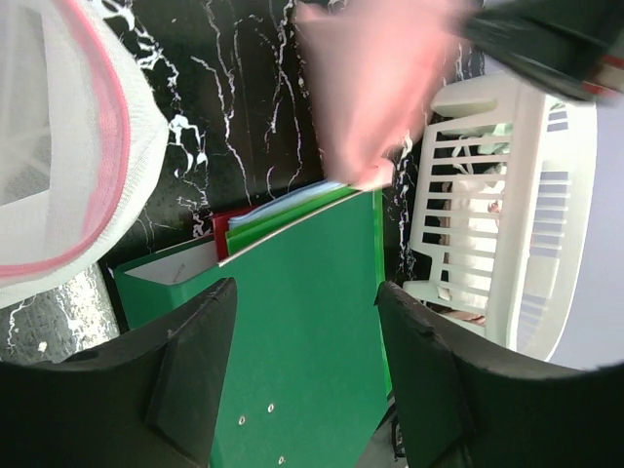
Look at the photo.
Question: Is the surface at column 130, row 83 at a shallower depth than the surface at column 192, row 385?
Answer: no

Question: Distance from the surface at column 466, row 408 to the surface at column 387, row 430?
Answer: 21.9 inches

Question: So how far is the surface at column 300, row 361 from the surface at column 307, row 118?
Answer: 9.0 inches

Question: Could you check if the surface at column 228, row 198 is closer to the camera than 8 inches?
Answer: no

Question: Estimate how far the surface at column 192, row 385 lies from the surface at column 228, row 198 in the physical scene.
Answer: 9.4 inches

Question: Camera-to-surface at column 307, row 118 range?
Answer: 14.7 inches

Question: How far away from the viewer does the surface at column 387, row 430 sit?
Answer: 21.8 inches

